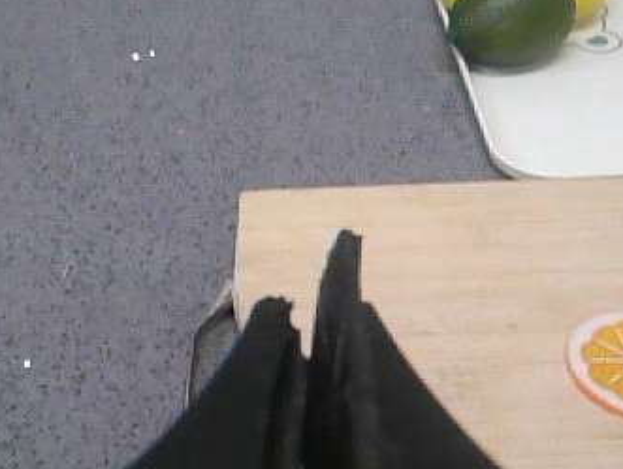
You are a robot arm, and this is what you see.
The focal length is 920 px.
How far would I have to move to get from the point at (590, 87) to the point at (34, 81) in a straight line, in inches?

about 14.2 in

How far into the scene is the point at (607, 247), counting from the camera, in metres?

about 0.455 m

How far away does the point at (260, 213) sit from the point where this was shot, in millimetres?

about 474 mm

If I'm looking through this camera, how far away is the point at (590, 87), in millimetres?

about 587 mm

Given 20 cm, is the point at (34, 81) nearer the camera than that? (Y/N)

N

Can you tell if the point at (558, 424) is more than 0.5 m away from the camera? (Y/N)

N

